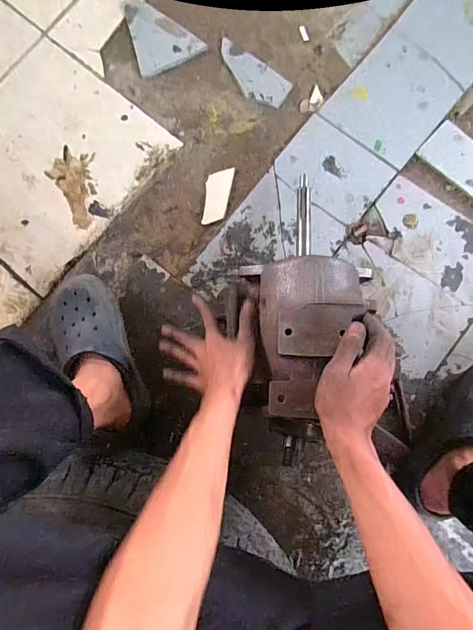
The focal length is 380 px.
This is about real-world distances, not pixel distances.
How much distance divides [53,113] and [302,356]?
718 millimetres

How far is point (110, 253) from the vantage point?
70.9 centimetres

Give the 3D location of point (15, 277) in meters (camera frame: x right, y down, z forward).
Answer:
(-0.419, -0.072, 0.728)

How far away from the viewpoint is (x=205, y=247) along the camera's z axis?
69.7 centimetres

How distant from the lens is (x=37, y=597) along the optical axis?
13.77 inches

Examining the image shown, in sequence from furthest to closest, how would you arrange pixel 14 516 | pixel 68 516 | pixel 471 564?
1. pixel 471 564
2. pixel 68 516
3. pixel 14 516

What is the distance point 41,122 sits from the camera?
77.5 cm

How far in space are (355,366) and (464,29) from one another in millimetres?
737

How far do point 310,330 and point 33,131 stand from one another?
71.1 centimetres

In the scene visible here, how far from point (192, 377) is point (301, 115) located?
54.0 cm

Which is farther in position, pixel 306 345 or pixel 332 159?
pixel 332 159

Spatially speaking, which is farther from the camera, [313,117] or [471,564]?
[313,117]

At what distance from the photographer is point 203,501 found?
346 mm

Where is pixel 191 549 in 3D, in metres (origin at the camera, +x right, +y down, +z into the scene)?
(-0.037, 0.193, 0.315)

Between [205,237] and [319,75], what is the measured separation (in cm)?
39.4

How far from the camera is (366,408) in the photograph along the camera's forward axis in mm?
393

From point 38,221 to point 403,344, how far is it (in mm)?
711

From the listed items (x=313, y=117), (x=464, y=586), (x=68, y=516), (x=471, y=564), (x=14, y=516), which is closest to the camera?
(x=464, y=586)

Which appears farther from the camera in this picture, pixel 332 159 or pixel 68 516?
pixel 332 159

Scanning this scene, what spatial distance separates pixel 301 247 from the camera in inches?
24.16

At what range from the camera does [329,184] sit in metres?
0.698

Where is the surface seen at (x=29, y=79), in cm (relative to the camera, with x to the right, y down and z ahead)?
(-43.0, -48.9, 79.8)

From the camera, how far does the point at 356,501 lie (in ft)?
1.161
